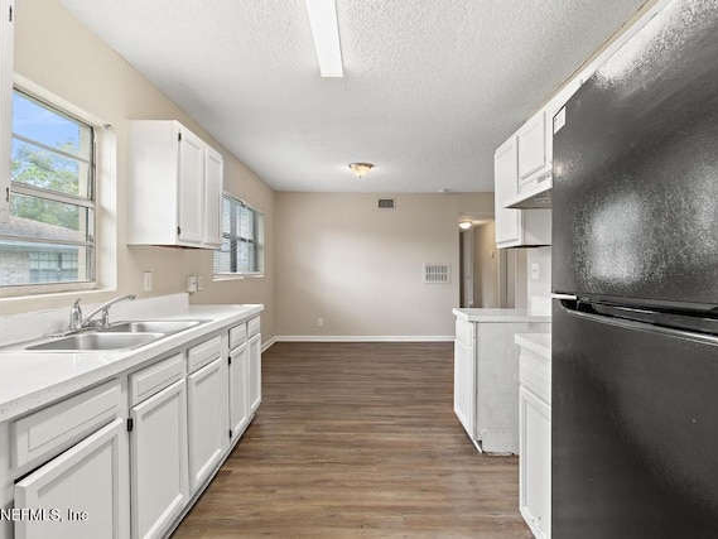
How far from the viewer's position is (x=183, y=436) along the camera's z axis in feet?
5.87

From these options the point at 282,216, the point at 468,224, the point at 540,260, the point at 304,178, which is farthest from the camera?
the point at 468,224

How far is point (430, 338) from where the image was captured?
6556 mm

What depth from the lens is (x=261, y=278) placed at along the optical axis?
18.8 ft

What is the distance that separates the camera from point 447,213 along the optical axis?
21.8ft

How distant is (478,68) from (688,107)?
2.29 m

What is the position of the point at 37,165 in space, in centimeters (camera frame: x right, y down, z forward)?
(-160, -51, 188)

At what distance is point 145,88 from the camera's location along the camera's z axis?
261 cm

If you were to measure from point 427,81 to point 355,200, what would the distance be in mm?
3952

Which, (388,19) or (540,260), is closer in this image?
(388,19)

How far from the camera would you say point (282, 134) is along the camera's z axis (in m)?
3.69

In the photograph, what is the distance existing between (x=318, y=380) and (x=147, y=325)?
94.0 inches

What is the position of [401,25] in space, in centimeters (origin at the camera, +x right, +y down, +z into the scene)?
(23, -130, 207)

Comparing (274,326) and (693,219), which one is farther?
(274,326)

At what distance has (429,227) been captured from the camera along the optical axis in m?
6.64

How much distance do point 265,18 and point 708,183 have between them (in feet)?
6.97

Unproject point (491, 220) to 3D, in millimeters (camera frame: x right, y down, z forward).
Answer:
(2492, -929, 7318)

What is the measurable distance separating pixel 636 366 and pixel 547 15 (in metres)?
2.03

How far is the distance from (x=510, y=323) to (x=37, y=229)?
110 inches

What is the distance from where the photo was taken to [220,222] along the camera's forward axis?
3.10 m

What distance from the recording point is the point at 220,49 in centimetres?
226

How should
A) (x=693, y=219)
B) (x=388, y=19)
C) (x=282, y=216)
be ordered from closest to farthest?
(x=693, y=219)
(x=388, y=19)
(x=282, y=216)

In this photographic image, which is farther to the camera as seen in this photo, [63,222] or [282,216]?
[282,216]
